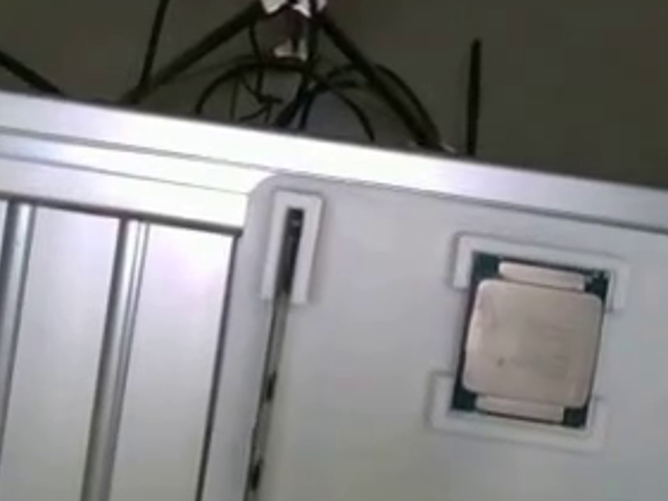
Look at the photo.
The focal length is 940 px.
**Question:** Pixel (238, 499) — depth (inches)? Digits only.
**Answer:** 11.9

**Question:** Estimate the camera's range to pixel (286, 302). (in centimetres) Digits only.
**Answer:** 31.3

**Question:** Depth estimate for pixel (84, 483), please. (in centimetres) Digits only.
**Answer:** 32.7

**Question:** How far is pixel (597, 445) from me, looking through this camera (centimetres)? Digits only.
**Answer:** 31.5

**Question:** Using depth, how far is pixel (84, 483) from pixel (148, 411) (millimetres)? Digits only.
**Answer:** 34

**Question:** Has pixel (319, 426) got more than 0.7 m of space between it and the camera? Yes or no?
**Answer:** No

